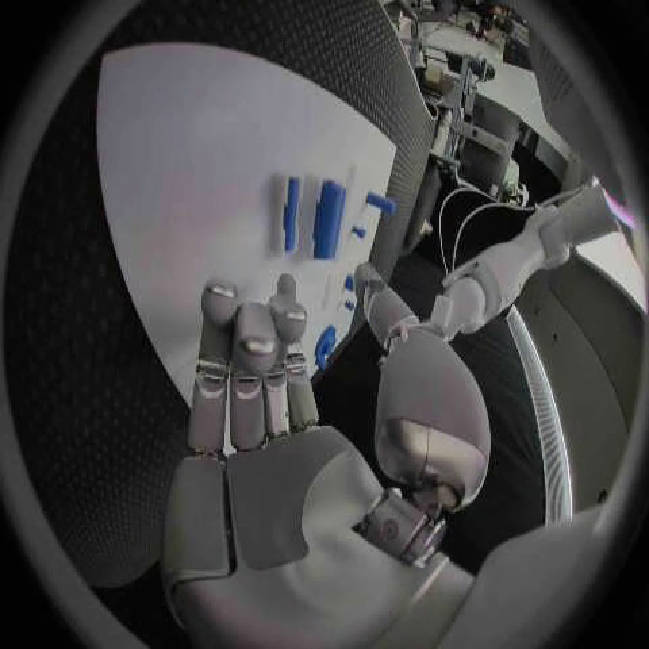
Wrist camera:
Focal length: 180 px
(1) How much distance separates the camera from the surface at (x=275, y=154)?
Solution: 11 centimetres
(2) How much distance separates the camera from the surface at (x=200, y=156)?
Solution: 7 centimetres
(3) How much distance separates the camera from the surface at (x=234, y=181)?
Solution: 10 centimetres
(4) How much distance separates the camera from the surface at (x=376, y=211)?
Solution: 31 centimetres
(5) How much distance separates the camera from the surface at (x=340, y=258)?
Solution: 27 centimetres
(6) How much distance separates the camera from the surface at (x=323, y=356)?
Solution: 37 centimetres
